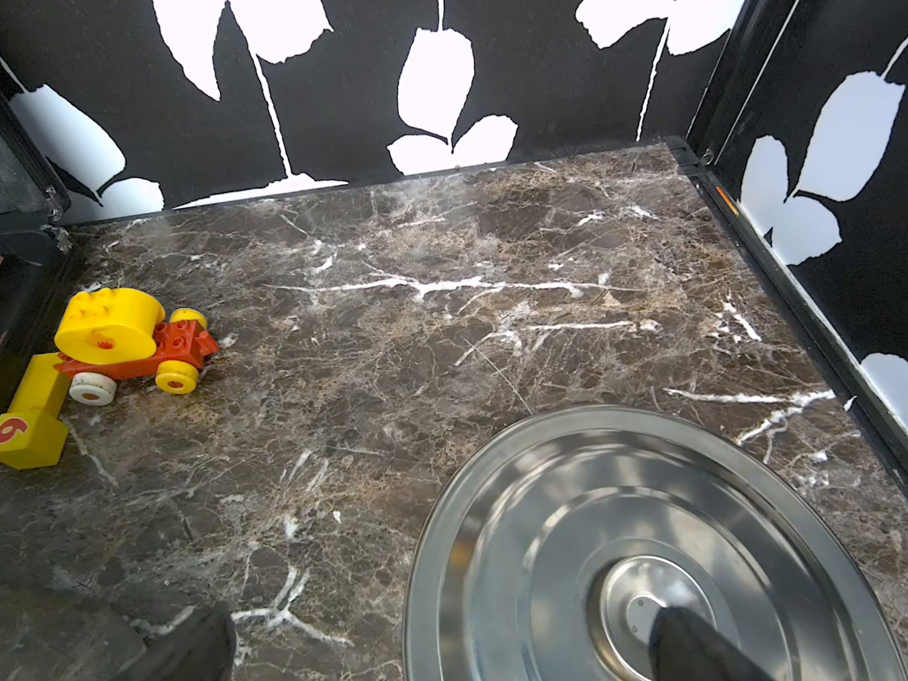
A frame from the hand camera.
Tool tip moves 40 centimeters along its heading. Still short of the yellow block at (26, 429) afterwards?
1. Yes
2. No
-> 2. No
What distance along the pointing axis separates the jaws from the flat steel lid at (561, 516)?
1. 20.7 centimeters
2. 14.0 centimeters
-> 2. 14.0 centimeters
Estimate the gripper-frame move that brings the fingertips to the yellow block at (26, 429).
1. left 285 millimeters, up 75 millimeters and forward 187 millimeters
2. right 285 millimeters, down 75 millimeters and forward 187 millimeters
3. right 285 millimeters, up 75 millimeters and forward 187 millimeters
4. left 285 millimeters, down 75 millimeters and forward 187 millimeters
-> 4. left 285 millimeters, down 75 millimeters and forward 187 millimeters
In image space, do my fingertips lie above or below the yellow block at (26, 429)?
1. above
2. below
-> 2. below
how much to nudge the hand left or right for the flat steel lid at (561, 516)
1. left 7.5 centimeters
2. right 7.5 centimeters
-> 2. right 7.5 centimeters
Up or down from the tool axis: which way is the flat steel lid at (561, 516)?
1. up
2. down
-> 2. down
